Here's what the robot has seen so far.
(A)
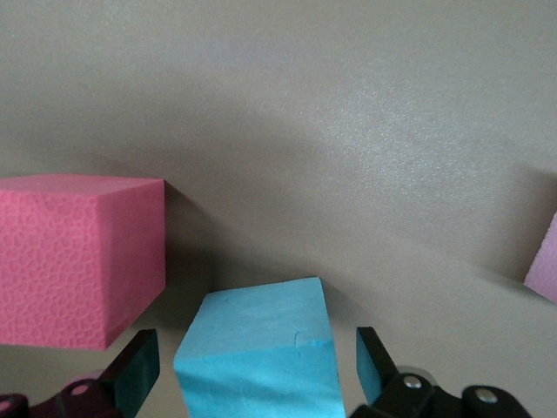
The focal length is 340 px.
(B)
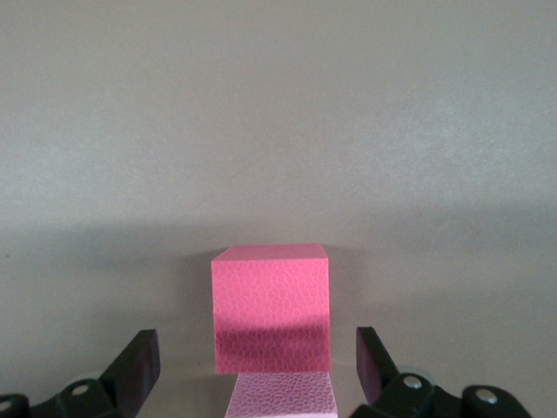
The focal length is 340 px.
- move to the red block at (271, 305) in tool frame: right: 1 centimetre, up: 1 centimetre, forward: 1 centimetre
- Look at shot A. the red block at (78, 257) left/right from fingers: left: 6 centimetres
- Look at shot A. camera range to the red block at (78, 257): 11 centimetres
